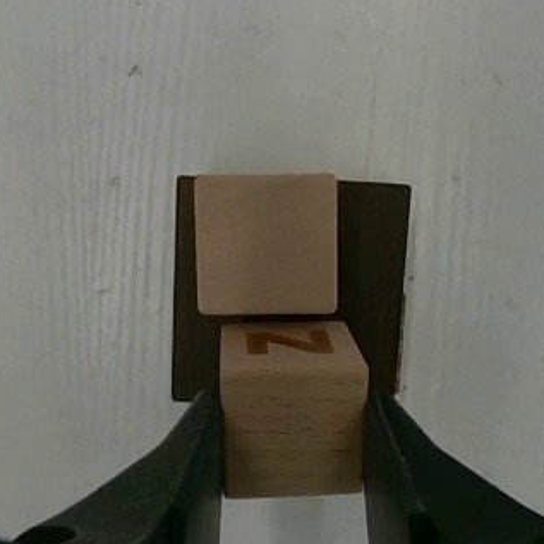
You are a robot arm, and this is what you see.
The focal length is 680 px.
Does the light tan cube at x=263, y=242 have a width above 1 cm? Write 1 for yes and 0 for no.
Answer:
1
If the robot picked up the light tan cube at x=263, y=242, would it need to carry it left or right to reach the flat dark brown block at x=378, y=273?
Answer:
Right
